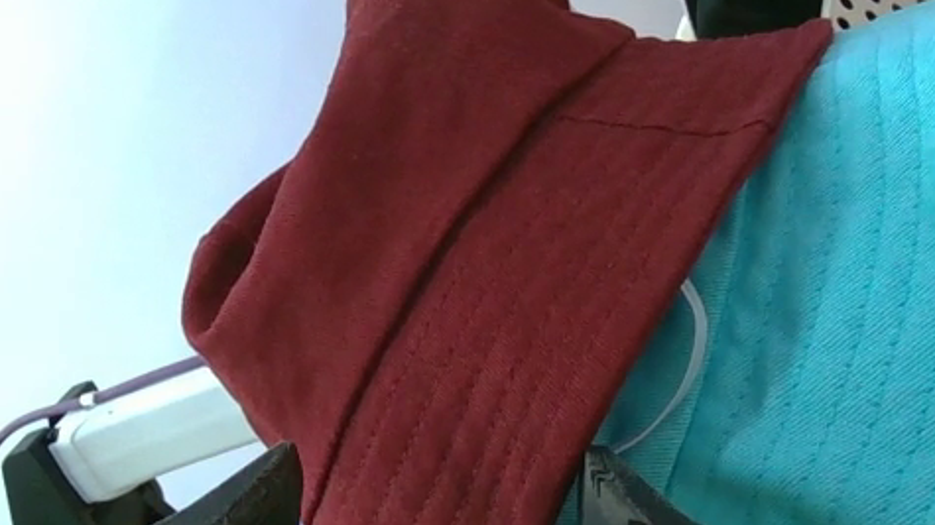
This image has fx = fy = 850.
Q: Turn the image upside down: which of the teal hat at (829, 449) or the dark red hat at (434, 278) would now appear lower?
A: The dark red hat.
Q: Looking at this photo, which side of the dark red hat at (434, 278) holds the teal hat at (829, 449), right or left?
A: Right.
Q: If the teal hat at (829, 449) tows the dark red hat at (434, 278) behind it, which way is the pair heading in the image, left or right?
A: Right.
